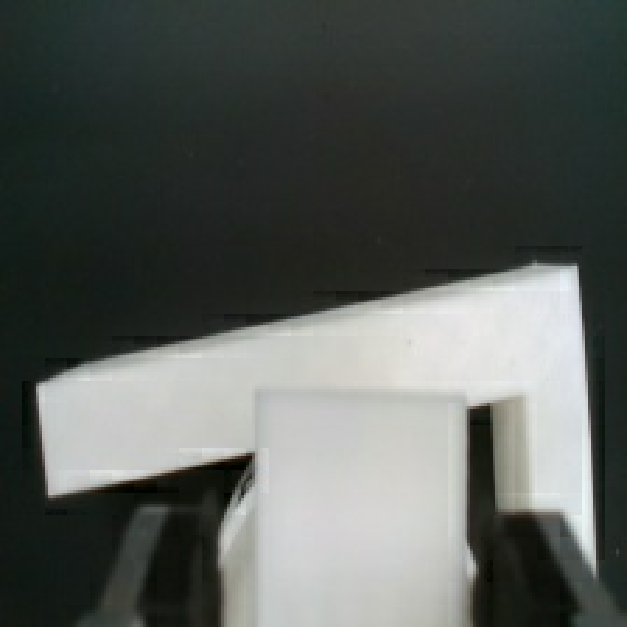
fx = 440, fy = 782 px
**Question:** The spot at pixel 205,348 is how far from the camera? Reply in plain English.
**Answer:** Depth: 140 mm.

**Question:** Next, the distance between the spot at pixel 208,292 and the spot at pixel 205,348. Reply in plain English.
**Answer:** I'd say 30 mm.

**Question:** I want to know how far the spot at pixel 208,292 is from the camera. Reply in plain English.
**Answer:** About 167 mm.

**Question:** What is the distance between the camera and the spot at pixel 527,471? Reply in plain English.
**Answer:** It's roughly 145 mm from the lens.

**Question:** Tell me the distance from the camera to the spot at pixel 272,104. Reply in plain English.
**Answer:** Maybe 165 mm.

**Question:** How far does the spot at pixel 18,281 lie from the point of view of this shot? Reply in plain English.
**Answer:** Estimated at 166 mm.

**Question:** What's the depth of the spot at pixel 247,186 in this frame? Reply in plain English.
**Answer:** 166 mm.

